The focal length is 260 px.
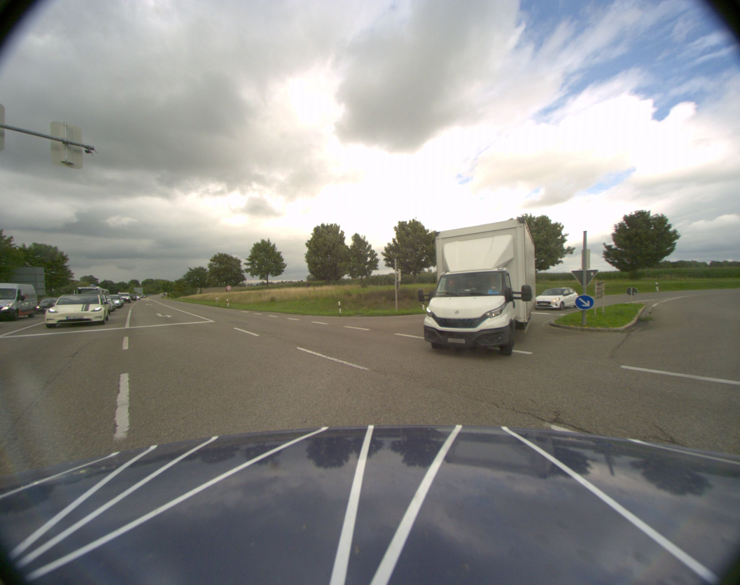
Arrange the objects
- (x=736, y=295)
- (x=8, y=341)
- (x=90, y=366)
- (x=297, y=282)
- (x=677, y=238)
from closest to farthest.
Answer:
(x=90, y=366), (x=8, y=341), (x=736, y=295), (x=677, y=238), (x=297, y=282)

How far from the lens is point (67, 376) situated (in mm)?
5426

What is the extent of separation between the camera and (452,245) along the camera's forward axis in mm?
8694

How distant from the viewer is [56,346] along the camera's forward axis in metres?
8.59

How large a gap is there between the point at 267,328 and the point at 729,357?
48.4 ft

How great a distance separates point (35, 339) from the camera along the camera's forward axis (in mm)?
10088

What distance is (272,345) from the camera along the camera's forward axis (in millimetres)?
8407

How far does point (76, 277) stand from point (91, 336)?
5841 cm

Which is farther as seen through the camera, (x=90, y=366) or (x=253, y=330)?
(x=253, y=330)

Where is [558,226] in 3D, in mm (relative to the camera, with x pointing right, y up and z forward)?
(26060, 9625, 36165)

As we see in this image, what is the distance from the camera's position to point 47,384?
4.93m

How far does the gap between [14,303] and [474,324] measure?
2655cm

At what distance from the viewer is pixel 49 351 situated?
25.8 feet

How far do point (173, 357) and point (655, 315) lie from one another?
22.2m

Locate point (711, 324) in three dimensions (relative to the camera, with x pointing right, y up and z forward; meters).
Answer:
(14.61, -1.27, 11.18)

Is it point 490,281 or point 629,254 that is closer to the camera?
point 490,281

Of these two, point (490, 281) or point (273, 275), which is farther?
point (273, 275)

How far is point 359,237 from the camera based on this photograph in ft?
90.9

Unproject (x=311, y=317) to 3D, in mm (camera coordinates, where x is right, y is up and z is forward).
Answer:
(-4190, -1515, 18062)

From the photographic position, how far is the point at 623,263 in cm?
4262

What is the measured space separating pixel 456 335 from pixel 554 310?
15500 mm

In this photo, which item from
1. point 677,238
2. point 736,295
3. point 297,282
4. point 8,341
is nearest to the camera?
point 8,341

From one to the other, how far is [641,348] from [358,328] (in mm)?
9413
